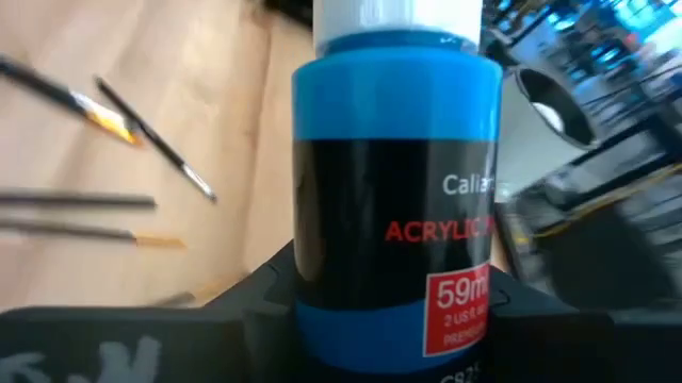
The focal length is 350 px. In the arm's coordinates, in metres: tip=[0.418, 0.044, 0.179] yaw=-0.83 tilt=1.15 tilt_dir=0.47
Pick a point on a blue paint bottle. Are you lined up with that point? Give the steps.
Blue paint bottle: at (396, 92)
Going straight down, the gripper lands at: (208, 377)
Gap right in the image ~ -0.035 m (measured parallel to the ground, though from here the point appears right of the landing spot)
Gap up in the image ~ -0.010 m (measured parallel to the ground, though from here the point appears above the landing spot)
Image right, in the arm's axes = (cos(yaw), sin(yaw)) = (cos(-0.83), sin(-0.83)) = (0.675, -0.738)
Image up, in the arm's axes = (-sin(yaw), cos(yaw)) = (0.738, 0.675)
Move = gap right * image right + gap up * image up = -0.035 * (0.675, -0.738) + (-0.010) * (0.738, 0.675) = (-0.031, 0.019) m
Goal = tip + move = (0.418, 0.044) + (-0.031, 0.019) = (0.387, 0.063) m
Length of the move = sqrt((-0.031)**2 + 0.019**2) = 0.036 m
Lined up (within 0.02 m)? 0.036 >= 0.02, so no
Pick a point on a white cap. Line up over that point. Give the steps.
White cap: at (346, 17)
Going straight down, the gripper lands at: (208, 377)
Gap right in the image ~ -0.043 m (measured parallel to the ground, though from here the point appears right of the landing spot)
Gap up in the image ~ 0.006 m
Image right, in the arm's axes = (cos(yaw), sin(yaw)) = (cos(-0.83), sin(-0.83)) = (0.675, -0.738)
Image up, in the arm's axes = (-sin(yaw), cos(yaw)) = (0.738, 0.675)
Move = gap right * image right + gap up * image up = -0.043 * (0.675, -0.738) + 0.006 * (0.738, 0.675) = (-0.025, 0.036) m
Goal = tip + move = (0.418, 0.044) + (-0.025, 0.036) = (0.393, 0.080) m
Length of the move = sqrt((-0.025)**2 + 0.036**2) = 0.044 m
Lined up to begin with (within 0.02 m)? 0.044 >= 0.02, so no
